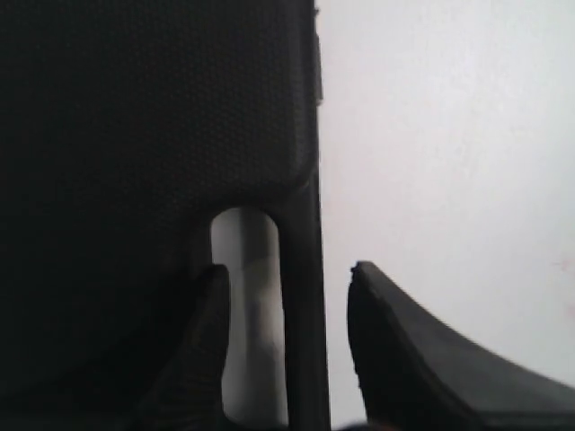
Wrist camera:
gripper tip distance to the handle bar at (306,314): 0.3 inches
